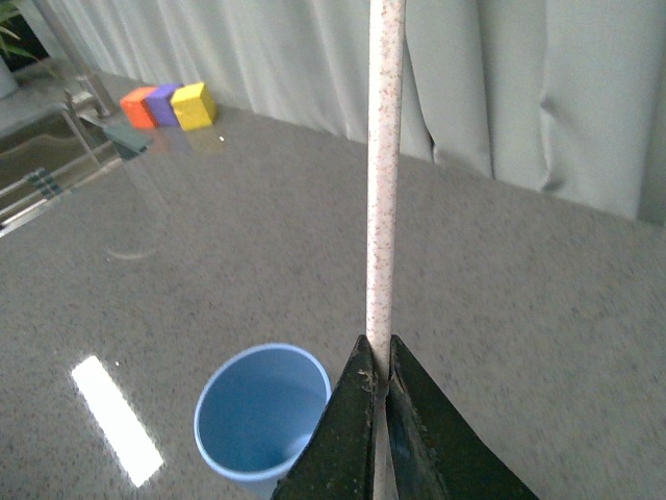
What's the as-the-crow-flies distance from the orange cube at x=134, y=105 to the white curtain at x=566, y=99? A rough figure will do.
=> 80 cm
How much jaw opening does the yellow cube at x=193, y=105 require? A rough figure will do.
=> 8 cm
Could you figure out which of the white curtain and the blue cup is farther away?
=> the white curtain
